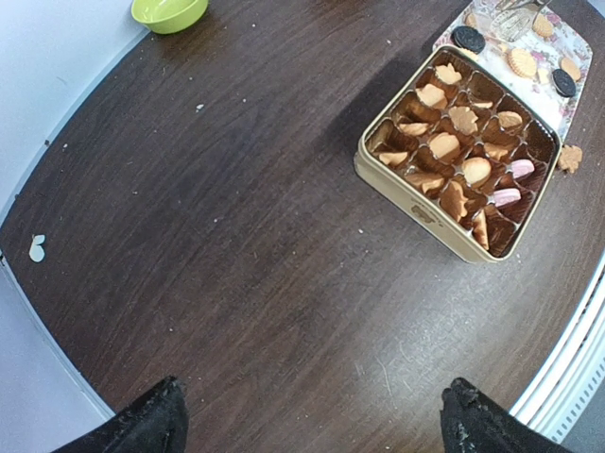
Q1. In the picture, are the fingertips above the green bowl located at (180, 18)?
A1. No.

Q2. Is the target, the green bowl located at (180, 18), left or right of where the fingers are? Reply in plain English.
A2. In the photo, the green bowl located at (180, 18) is found to the left of the gripper.

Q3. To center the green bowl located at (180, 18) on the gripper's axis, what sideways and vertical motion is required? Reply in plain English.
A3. To center the green bowl located at (180, 18) on the tool axis, the gripper moves 17.3cm to the left and 21.1cm up.

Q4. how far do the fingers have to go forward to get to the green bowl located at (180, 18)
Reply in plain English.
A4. Along the tool axis, the green bowl located at (180, 18) sits beyond the tool tip by 34.1cm.

